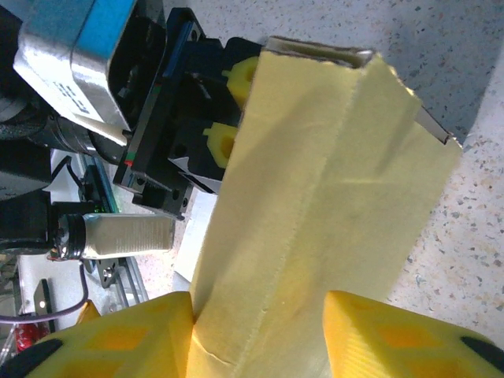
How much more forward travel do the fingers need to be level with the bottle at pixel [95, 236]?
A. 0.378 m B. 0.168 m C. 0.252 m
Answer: B
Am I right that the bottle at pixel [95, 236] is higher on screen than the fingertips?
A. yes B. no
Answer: A
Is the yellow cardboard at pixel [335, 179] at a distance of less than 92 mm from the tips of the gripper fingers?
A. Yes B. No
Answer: A
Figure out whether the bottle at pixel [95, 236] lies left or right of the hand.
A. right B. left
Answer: B
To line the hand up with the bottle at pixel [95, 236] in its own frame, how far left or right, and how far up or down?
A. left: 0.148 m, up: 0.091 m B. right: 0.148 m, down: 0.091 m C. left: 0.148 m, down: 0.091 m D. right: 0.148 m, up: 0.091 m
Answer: C
